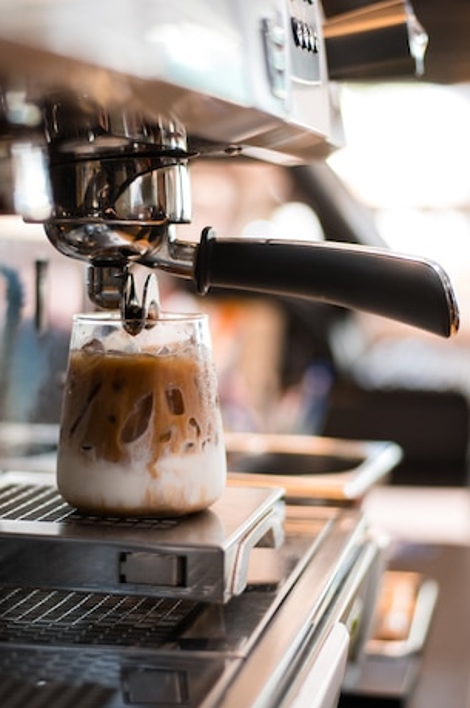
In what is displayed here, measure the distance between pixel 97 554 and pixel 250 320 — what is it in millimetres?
2420

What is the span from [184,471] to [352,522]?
11.0 inches

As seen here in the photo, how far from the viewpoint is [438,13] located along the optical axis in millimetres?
3480

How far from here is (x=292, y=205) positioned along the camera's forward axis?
2.77 meters

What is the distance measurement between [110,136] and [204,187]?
239 centimetres

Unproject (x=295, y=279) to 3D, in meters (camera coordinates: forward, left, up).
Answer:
(0.82, -0.04, 0.05)

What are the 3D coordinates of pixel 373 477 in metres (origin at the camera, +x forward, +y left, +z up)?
(1.17, -0.13, -0.12)

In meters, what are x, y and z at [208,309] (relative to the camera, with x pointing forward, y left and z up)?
(2.84, 0.06, 0.10)

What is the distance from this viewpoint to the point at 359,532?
1039mm

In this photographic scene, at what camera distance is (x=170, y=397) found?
0.81 metres

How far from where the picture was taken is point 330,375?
109 inches

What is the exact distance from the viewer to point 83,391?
2.68 feet

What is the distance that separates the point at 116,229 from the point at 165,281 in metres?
1.92

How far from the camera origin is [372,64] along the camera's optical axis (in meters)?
1.05

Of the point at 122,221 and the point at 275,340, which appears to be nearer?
the point at 122,221

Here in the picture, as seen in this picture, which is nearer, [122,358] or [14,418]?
[122,358]

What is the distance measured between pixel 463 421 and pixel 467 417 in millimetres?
14

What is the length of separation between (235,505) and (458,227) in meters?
3.55

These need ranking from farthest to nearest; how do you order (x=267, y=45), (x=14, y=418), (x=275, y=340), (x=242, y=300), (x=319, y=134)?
(x=275, y=340) → (x=242, y=300) → (x=14, y=418) → (x=319, y=134) → (x=267, y=45)

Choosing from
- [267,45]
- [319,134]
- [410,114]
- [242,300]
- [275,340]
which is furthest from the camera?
[410,114]

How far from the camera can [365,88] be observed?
13.0ft

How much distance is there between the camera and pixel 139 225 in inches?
31.1

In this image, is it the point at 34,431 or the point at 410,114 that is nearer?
the point at 34,431
